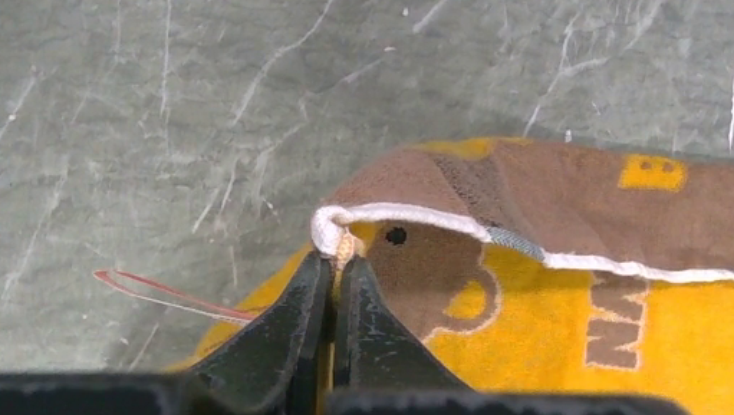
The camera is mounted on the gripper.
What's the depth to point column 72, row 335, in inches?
Approx. 11.8 inches.
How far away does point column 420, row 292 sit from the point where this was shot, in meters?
Approx. 0.321 meters.
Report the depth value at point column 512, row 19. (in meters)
Approx. 0.324 meters.
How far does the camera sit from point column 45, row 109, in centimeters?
Approx. 28.9 centimeters.
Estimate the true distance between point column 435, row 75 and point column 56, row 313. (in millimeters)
Approx. 221 millimeters.
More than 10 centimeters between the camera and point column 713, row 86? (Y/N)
Y.
